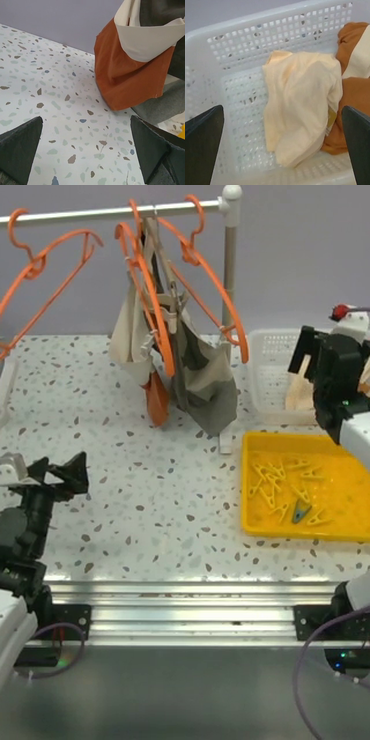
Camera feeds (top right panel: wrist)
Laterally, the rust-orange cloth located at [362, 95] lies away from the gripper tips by 12 cm to the right.
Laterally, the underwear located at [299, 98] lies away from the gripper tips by 2 cm to the right.
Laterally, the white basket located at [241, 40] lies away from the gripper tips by 7 cm to the left.
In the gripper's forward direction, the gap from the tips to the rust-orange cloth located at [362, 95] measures 11 cm.
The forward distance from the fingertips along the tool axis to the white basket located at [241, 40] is 21 cm.
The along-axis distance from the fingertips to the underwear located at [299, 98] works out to 10 cm.
